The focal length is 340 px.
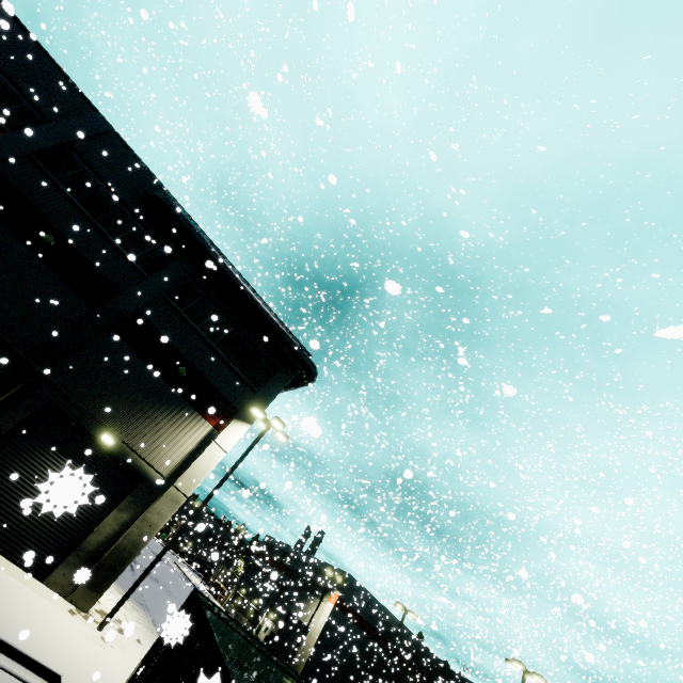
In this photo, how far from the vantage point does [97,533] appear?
1371cm

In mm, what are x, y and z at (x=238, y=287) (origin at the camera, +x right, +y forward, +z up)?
(-5574, 18484, 2917)

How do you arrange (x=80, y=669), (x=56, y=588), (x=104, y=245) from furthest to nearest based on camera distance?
(x=104, y=245) > (x=56, y=588) > (x=80, y=669)

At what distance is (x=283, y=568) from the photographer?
4891 centimetres

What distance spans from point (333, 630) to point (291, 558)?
1309 centimetres

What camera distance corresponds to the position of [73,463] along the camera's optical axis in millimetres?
14023

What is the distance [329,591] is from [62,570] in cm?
3593

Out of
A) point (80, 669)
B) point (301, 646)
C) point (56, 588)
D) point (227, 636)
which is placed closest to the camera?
point (227, 636)

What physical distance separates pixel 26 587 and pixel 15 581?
0.41m

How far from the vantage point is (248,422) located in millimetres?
18172

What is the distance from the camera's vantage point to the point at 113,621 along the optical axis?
14188 mm

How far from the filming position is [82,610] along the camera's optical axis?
12.8 metres

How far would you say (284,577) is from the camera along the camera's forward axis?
154 ft

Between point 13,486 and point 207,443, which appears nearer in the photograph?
point 13,486

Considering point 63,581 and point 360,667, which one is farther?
point 360,667

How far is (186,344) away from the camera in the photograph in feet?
57.2

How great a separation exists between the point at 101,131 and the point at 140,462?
16.4 m

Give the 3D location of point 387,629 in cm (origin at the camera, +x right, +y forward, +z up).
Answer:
(568, 4181, -3521)

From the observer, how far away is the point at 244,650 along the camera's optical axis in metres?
3.66

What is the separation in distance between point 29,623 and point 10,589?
5.41 ft

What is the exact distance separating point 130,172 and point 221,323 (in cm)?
905

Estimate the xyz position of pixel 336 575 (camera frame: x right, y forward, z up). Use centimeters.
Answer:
(-54, 3866, -2652)

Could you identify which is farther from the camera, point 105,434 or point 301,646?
point 301,646
